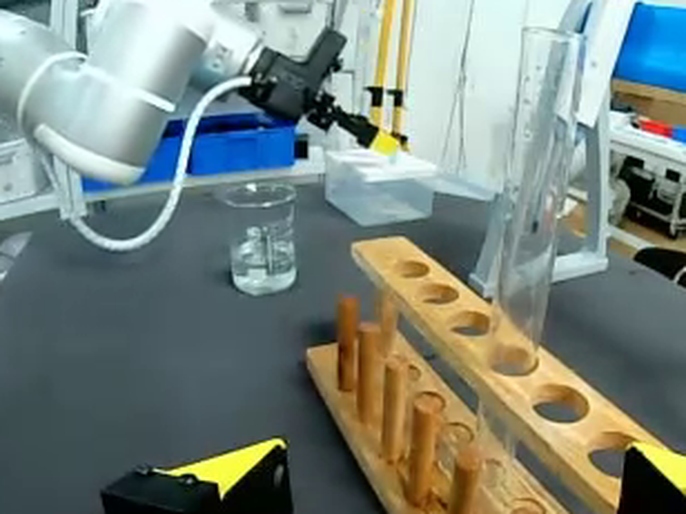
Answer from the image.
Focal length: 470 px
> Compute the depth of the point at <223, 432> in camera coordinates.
Roughly 258 mm.
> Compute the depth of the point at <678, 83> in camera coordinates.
Roughly 239 mm.
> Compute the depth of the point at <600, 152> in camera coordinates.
Roughly 382 mm.
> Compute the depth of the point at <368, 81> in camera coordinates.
Roughly 1793 mm.
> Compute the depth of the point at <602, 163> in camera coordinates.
Roughly 388 mm.
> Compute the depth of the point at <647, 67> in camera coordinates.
Roughly 260 mm.
